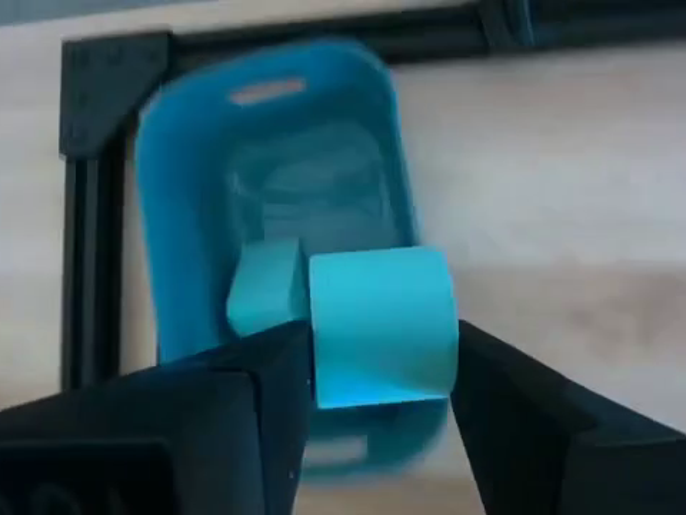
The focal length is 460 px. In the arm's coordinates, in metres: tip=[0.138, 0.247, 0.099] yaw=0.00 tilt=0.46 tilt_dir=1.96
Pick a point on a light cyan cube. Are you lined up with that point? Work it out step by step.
Light cyan cube: at (385, 322)
Where the gripper would land: (379, 343)
Offset right in the image ≈ 0.003 m
Offset up in the image ≈ 0.006 m
Image right, in the arm's axes = (cos(yaw), sin(yaw)) = (cos(0.00), sin(0.00)) = (1.000, 0.000)
Image up, in the arm's axes = (-sin(yaw), cos(yaw)) = (0.000, 1.000)
Move = offset right × image right + offset up × image up = 0.003 × (1.000, 0.000) + 0.006 × (0.000, 1.000) = (0.003, 0.006) m
Goal = tip + move = (0.138, 0.247) + (0.003, 0.006) = (0.141, 0.253) m
Distance to move = √(0.003² + 0.006²) = 0.007 m
Lined up (within 0.02 m)? 0.007 < 0.02, so yes
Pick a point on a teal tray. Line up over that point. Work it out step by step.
Teal tray: at (162, 158)
Where the gripper would land: (379, 343)
Offset right in the image ≈ -0.100 m
Offset up in the image ≈ 0.071 m
Image right, in the arm's axes = (cos(yaw), sin(yaw)) = (cos(0.00), sin(0.00)) = (1.000, 0.000)
Image up, in the arm's axes = (-sin(yaw), cos(yaw)) = (0.000, 1.000)
Move = offset right × image right + offset up × image up = -0.100 × (1.000, 0.000) + 0.071 × (0.000, 1.000) = (-0.100, 0.071) m
Goal = tip + move = (0.138, 0.247) + (-0.100, 0.071) = (0.038, 0.318) m
Distance to move = √((-0.100)² + 0.071²) = 0.123 m
Lined up already (within 0.02 m)? 0.123 ≥ 0.02, so no
